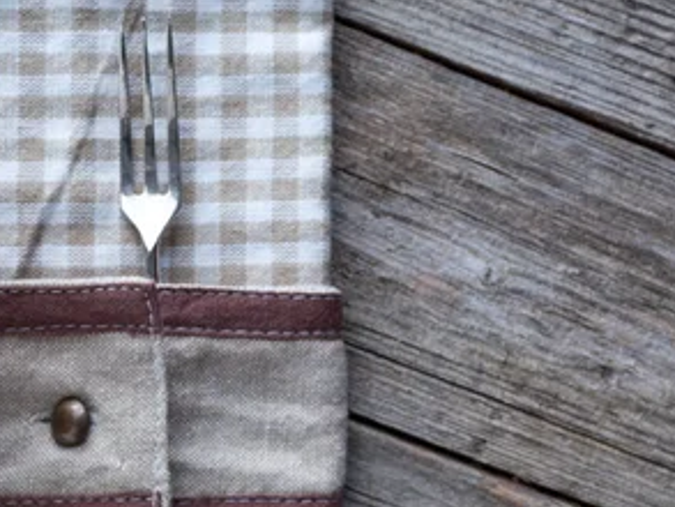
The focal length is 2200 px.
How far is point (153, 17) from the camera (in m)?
0.59
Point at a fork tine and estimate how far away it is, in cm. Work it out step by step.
Location: (173, 118)
Edges: (169, 24), (176, 194)
Size in pixels = sqrt((176 - 169)^2 + (194 - 24)^2) = 170 px
Physical size: about 4.5 cm
Depth = focal length * physical size / size in pixels = 2200 * 4.5 / 170 = 58.2 cm
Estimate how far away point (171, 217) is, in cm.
58.7
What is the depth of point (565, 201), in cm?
61.0
